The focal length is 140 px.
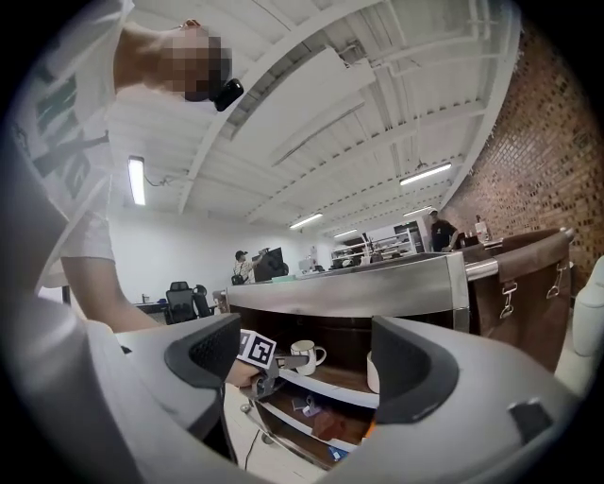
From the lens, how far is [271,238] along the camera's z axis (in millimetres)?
4597

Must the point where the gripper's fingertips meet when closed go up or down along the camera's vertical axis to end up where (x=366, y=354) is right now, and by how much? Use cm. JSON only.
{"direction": "down", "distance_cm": 33.6}

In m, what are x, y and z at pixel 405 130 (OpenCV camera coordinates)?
(1.542, -1.701, 1.537)

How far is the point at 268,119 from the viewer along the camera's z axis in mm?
1143

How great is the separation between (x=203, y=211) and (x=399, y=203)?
5987 millimetres

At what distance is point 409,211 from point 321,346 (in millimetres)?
5714

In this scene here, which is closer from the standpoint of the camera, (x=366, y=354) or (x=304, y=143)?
(x=366, y=354)

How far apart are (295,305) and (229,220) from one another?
3.964m

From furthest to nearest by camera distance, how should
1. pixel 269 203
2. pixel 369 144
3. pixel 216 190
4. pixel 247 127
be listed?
pixel 269 203
pixel 216 190
pixel 369 144
pixel 247 127

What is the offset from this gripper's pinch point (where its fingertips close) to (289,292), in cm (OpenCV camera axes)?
(-2.6, 6.2, 21.5)

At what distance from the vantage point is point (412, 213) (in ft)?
14.508

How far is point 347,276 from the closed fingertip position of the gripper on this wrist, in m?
0.151

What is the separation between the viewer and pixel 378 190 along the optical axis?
3.452 m

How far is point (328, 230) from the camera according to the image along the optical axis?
5.313m

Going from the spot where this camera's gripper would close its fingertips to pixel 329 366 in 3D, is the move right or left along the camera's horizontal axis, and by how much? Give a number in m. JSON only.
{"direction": "right", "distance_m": 0.094}

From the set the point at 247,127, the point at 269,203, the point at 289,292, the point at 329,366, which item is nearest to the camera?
the point at 289,292

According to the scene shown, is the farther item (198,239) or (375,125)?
(198,239)

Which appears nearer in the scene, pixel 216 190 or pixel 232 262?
pixel 216 190

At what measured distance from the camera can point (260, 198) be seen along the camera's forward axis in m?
3.229

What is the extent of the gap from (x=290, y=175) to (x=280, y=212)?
5.197 ft

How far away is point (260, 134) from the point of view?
130.7cm

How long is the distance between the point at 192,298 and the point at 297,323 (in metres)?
2.543

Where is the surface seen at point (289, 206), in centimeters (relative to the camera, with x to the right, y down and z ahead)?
(-38.9, -102.7, 386.9)

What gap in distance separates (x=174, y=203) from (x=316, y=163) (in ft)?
10.299

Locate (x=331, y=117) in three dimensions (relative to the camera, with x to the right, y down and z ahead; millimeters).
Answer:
(308, -1364, 1233)

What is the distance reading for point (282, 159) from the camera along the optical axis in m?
1.792

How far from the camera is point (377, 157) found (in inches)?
91.91
